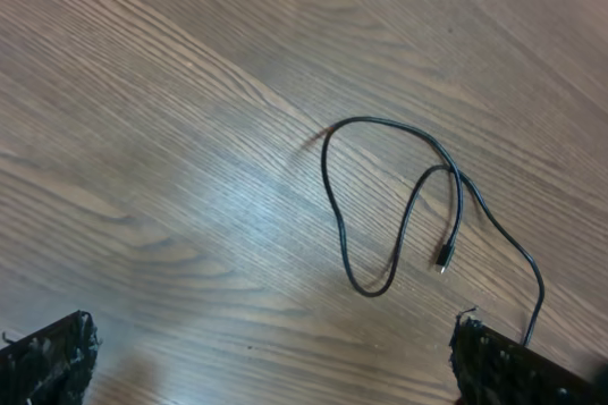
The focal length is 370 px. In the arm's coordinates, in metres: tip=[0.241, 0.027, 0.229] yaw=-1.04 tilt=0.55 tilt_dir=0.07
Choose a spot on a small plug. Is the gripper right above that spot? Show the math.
Small plug: pixel (446, 251)
Spot straight below the gripper: (207, 250)
Offset right in the image ≈ 0.244 m
Offset up in the image ≈ -0.004 m
Image right, in the arm's axes = (cos(yaw), sin(yaw)) = (cos(-1.04), sin(-1.04)) = (0.506, -0.862)
Image up, in the arm's axes = (-sin(yaw), cos(yaw)) = (0.862, 0.506)
Move = offset right · image right + offset up · image up = 0.244 · (0.506, -0.862) + (-0.004) · (0.862, 0.506) = (0.120, -0.212) m
Goal = tip + move = (0.241, 0.027) + (0.120, -0.212) = (0.361, -0.185) m
Distance to move = √(0.120² + (-0.212)²) = 0.244 m
Lined up (within 0.02 m)? 0.244 ≥ 0.02, so no
